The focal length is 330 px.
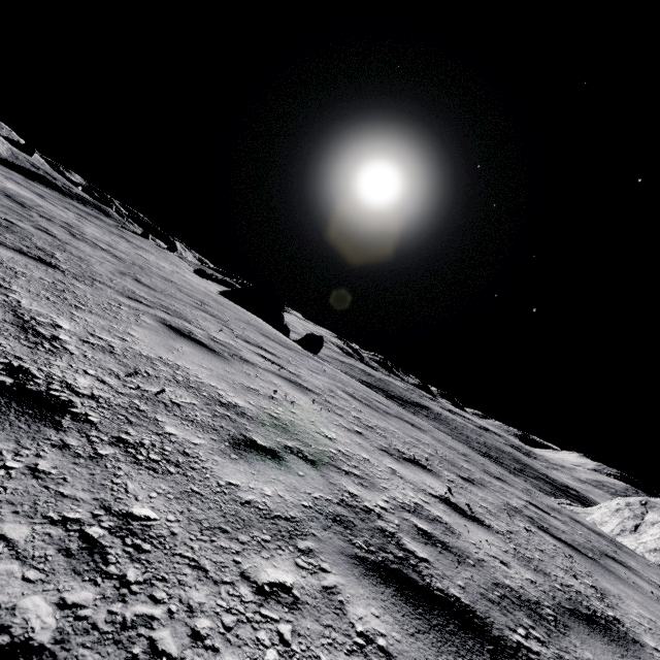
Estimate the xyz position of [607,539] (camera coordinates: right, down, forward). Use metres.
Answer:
(6.15, 4.65, 7.30)

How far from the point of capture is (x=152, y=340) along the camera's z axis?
3.53 meters

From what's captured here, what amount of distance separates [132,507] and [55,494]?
0.83 ft

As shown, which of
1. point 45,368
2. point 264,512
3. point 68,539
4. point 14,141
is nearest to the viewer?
point 68,539

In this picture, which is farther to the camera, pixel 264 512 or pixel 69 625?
pixel 264 512

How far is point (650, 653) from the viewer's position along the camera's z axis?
94.4 inches

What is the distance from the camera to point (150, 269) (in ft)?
40.4

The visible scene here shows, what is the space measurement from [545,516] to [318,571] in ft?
19.9

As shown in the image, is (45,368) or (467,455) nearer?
(45,368)

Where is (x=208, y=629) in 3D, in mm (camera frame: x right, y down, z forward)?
(-354, 874, 963)

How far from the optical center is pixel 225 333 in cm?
664

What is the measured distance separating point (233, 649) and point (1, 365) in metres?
1.78

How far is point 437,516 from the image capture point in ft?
9.24

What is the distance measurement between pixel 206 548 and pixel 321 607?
0.49 metres

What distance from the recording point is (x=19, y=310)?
252 cm

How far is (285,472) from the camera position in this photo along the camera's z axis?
7.06 ft

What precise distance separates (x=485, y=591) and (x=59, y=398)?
263 cm

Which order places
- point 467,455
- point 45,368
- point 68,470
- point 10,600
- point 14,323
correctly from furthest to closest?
point 467,455 > point 14,323 > point 45,368 > point 68,470 > point 10,600

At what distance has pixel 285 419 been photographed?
323 centimetres

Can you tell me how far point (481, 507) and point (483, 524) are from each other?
2.21 feet

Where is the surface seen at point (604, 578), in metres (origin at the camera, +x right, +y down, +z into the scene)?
(3.15, 2.84, 3.78)

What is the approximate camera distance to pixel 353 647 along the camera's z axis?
1149 millimetres

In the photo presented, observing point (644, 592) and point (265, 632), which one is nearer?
point (265, 632)
